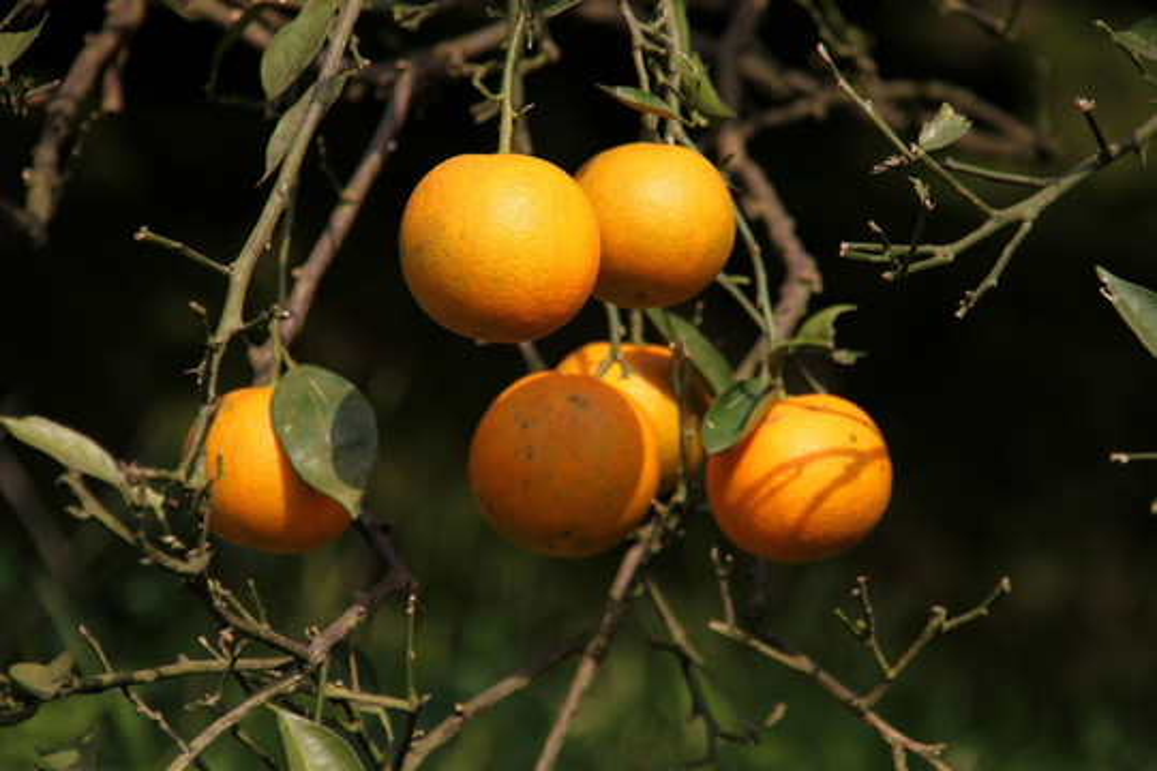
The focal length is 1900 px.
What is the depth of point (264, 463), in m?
0.730
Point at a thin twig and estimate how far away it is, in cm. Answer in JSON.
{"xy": [339, 221], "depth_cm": 83.6}
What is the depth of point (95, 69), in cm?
94.7
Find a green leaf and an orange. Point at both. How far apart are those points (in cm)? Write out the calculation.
Green leaf: at (326, 431), depth ~ 72.5 cm
Orange: at (500, 247), depth ~ 67.2 cm
Gap in the image plane ~ 9.5 cm
Depth gap = 72.5 - 67.2 = 5.3 cm
Distance = sqrt(gap in the image plane**2 + depth gap**2) = sqrt(9.5**2 + 5.3**2) = 10.9 cm
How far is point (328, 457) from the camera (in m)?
0.720
